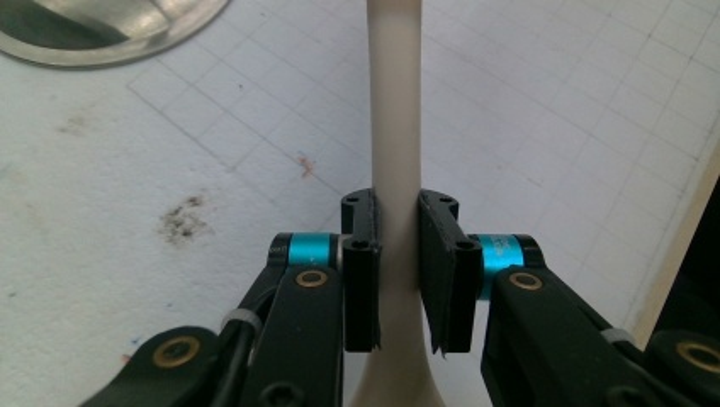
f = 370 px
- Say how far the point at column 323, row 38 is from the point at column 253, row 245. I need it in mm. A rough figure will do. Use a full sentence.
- The vector from the point at column 323, row 38 to the point at column 253, row 245 has a length of 113 mm.
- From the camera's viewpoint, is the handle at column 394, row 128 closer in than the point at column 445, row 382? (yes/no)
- Yes.
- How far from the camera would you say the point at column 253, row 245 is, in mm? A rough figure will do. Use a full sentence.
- The point at column 253, row 245 appears at a camera distance of 151 mm.
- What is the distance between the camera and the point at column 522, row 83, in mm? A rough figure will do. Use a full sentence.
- From the lens, the point at column 522, row 83 is about 185 mm away.
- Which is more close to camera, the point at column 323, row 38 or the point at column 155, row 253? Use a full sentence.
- Of the two, the point at column 323, row 38 and the point at column 155, row 253, the one nearest the camera is the point at column 155, row 253.
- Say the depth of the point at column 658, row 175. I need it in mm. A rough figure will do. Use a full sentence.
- From the viewpoint of this photo, the point at column 658, row 175 is 170 mm away.
